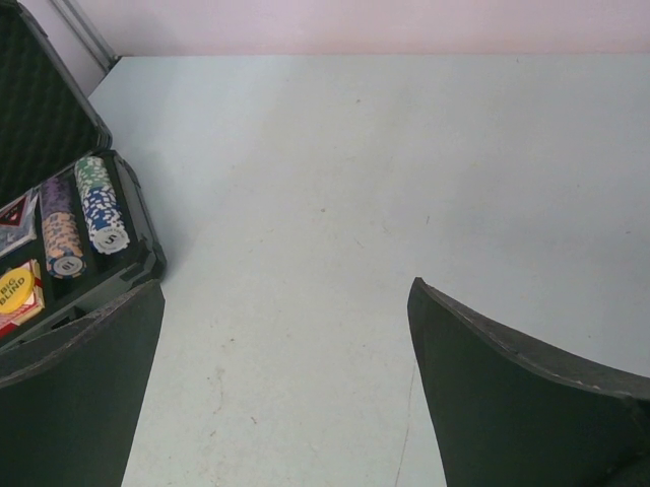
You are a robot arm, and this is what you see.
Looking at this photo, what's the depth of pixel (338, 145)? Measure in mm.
498 mm
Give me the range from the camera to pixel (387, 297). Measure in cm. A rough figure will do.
38 cm
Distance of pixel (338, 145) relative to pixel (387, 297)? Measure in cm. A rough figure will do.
20 cm
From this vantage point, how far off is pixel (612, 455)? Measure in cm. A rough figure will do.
6 cm
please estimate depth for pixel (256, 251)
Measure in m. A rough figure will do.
0.45 m
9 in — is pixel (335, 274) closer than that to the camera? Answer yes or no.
no
